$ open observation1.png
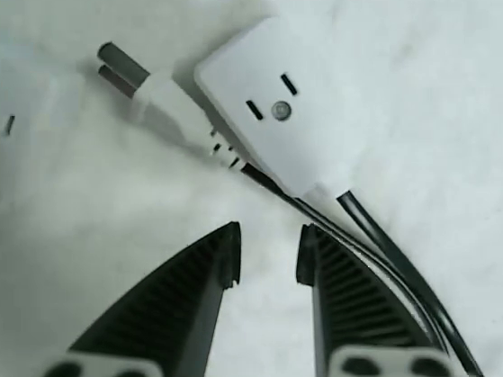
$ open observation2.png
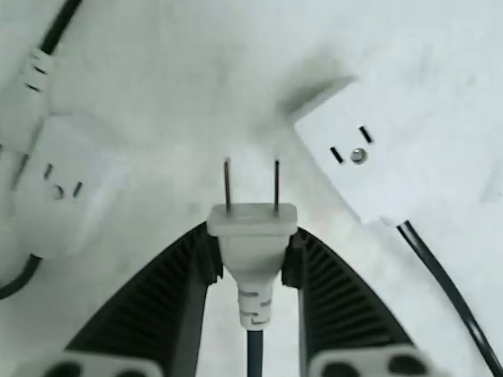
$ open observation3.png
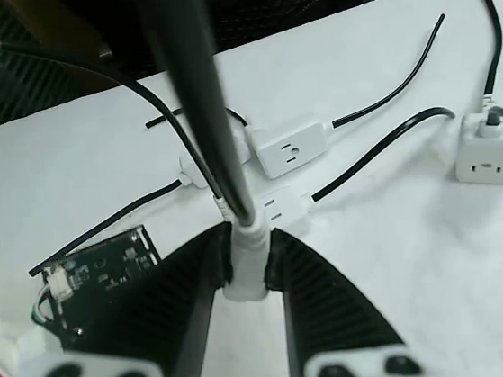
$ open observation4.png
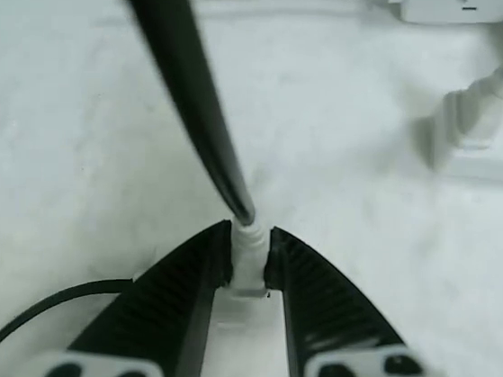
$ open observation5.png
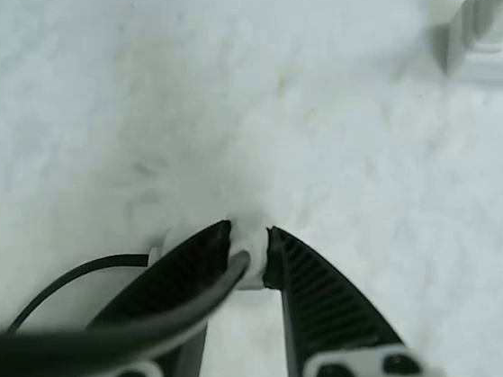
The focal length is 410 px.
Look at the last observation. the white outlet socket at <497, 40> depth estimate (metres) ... 0.160
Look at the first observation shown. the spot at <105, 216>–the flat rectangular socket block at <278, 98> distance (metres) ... 0.076
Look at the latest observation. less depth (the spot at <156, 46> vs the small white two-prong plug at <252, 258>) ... small white two-prong plug at <252, 258>
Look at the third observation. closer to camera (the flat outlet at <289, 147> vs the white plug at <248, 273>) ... white plug
